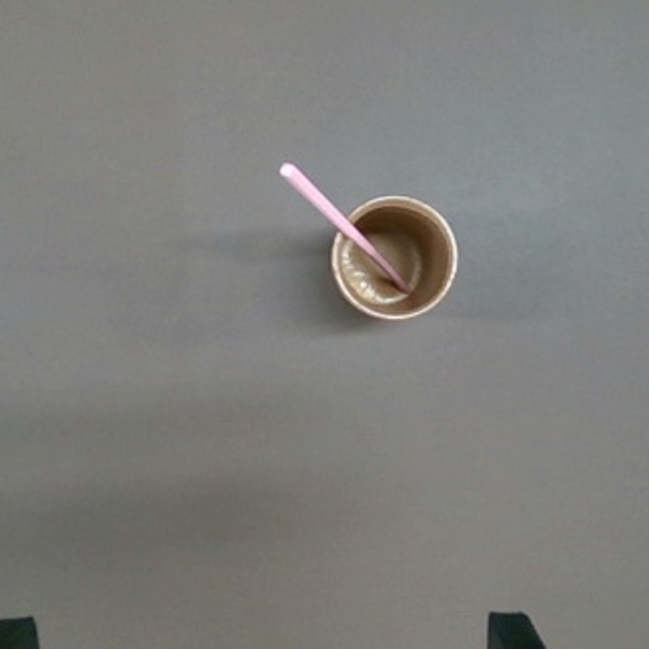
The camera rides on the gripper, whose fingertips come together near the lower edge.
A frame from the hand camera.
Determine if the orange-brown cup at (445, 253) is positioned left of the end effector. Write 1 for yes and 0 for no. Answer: 0
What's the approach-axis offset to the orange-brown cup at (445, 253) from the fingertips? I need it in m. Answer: 0.373
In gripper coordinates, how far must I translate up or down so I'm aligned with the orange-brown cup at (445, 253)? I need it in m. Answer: up: 0.081
